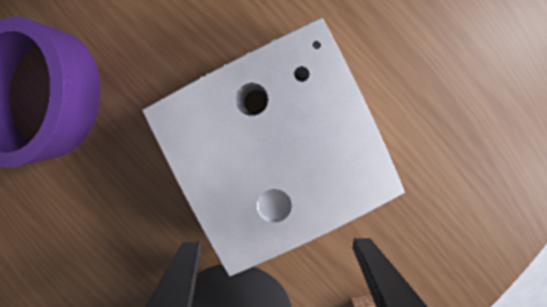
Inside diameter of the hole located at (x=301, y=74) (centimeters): 0.8 centimeters
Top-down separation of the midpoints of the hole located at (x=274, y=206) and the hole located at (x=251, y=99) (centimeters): 5.3 centimeters
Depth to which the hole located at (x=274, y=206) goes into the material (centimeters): 0.6 centimeters
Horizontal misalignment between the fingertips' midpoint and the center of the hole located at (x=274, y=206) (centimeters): 1.2 centimeters
